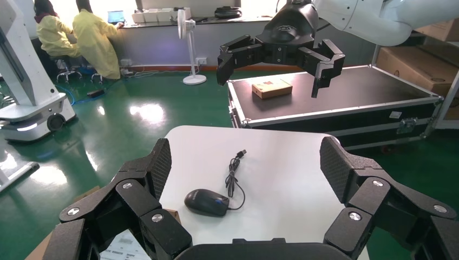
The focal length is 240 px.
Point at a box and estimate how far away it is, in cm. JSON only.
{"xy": [274, 88], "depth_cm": 159.1}
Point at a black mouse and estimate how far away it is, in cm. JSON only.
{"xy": [204, 201], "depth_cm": 53.8}
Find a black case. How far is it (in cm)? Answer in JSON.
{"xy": [373, 109], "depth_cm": 138.3}
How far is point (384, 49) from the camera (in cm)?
222.4
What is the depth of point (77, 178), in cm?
165.7
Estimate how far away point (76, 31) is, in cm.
297.2
